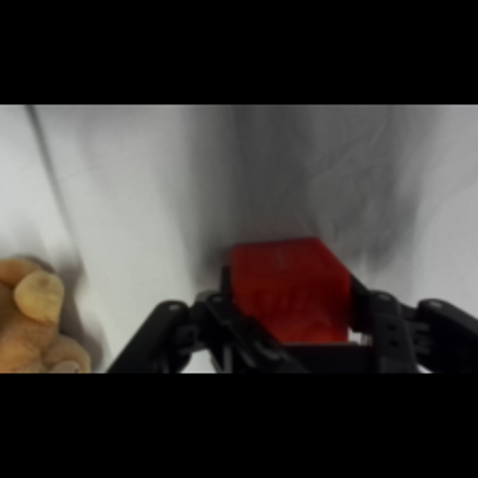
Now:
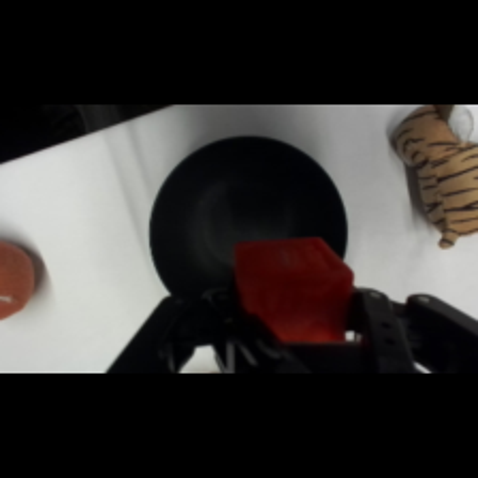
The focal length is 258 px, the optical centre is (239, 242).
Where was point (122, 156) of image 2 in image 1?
out of view
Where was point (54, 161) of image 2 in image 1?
out of view
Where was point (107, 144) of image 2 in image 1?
out of view
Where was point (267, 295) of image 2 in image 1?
moved
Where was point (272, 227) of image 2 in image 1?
out of view
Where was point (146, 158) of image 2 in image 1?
out of view
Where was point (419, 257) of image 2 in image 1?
out of view
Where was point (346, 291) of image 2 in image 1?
on the gripper
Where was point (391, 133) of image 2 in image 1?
out of view
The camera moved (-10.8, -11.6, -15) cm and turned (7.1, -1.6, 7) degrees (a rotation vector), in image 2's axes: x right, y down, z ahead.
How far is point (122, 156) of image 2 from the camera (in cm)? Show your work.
In image 1: out of view, so can't triangulate
Depth by eye ≈ 28.0 cm
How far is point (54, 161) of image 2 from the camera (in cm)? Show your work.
In image 1: out of view, so can't triangulate
Depth by eye ≈ 28.3 cm
